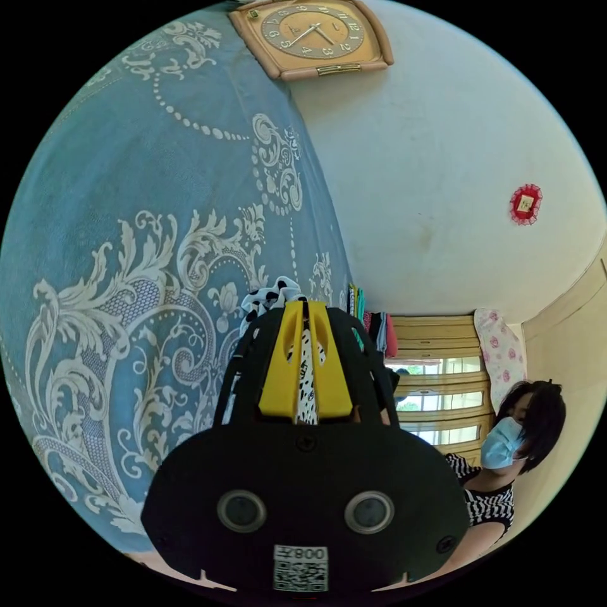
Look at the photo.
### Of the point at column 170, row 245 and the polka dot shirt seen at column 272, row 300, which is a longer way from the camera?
polka dot shirt seen at column 272, row 300

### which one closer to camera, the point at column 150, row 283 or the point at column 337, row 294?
point at column 150, row 283

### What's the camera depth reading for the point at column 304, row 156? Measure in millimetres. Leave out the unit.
485

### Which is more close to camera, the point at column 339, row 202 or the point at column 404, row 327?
point at column 339, row 202

